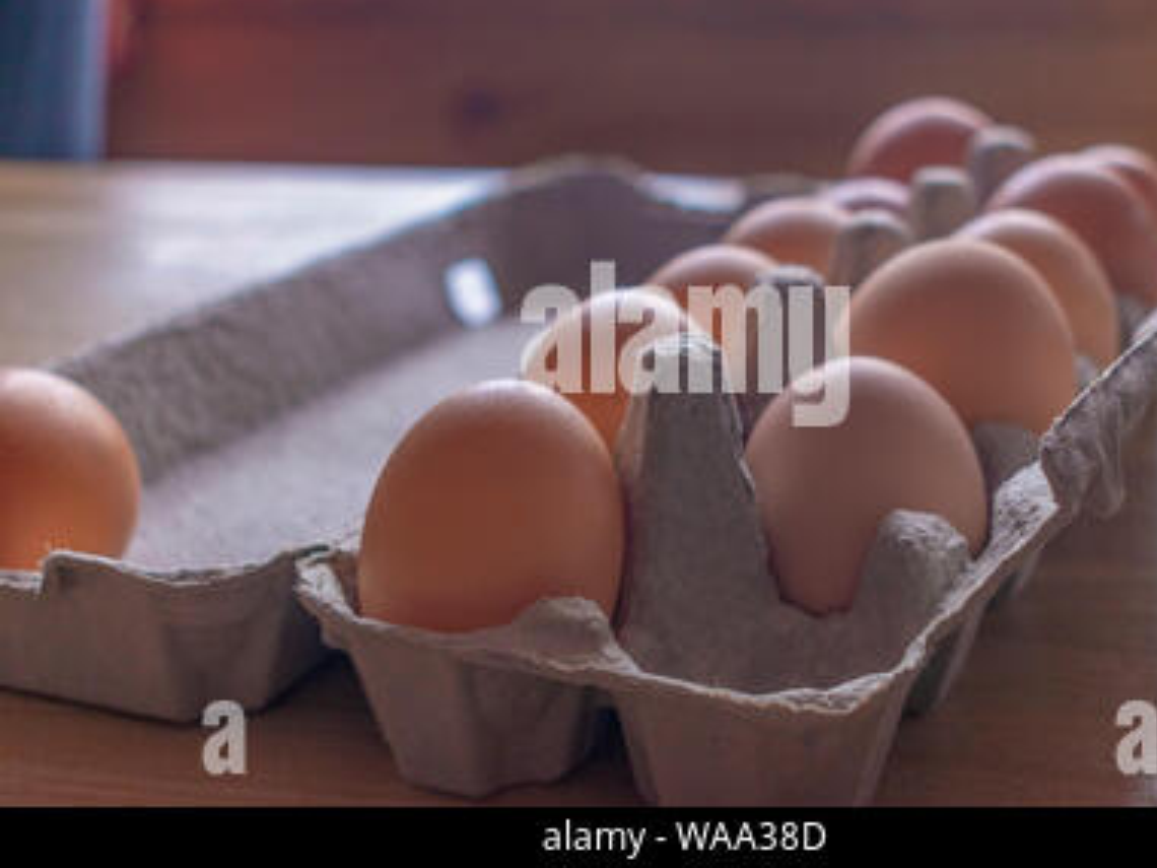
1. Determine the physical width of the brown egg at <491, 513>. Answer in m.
0.047 m
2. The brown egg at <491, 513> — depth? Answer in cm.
42.2 cm
